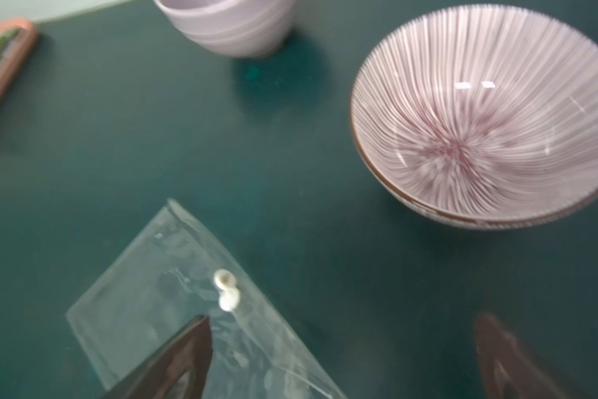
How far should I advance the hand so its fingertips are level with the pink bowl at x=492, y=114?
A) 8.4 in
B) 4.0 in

B

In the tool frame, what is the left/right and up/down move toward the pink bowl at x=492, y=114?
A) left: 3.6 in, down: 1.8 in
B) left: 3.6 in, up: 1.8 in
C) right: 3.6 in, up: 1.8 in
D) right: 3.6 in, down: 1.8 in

C

